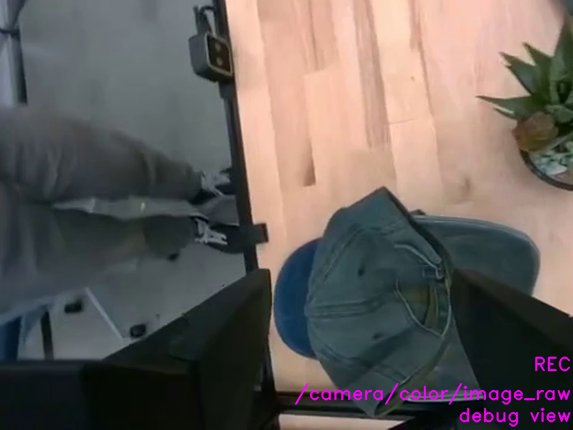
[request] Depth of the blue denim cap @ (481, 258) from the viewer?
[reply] Around 0.354 m.
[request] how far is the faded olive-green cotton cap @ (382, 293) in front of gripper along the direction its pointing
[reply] Around 0.238 m.
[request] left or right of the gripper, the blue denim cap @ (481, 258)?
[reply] Right.
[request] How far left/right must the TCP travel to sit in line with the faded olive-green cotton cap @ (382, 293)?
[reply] Right 0.051 m.
